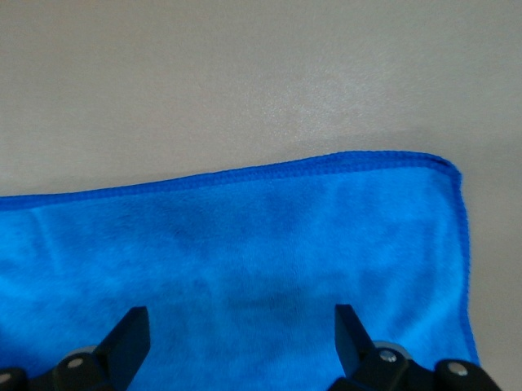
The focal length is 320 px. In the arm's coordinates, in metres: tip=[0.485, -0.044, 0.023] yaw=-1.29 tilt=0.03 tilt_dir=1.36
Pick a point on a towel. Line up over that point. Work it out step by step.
Towel: at (240, 260)
Spot straight below the gripper: (245, 293)
Gap right in the picture ≈ -0.003 m
Gap up in the picture ≈ 0.021 m
Picture right, in the arm's axes = (cos(yaw), sin(yaw)) = (cos(-1.29), sin(-1.29)) = (0.277, -0.961)
Picture up, in the arm's axes = (-sin(yaw), cos(yaw)) = (0.961, 0.277)
Move = gap right × picture right + gap up × picture up = -0.003 × (0.277, -0.961) + 0.021 × (0.961, 0.277) = (0.019, 0.009) m
Target = tip + move = (0.485, -0.044) + (0.019, 0.009) = (0.504, -0.035) m
Distance to move = √(0.019² + 0.009²) = 0.021 m
Lined up before moving (within 0.02 m)? 0.021 ≥ 0.02, so no
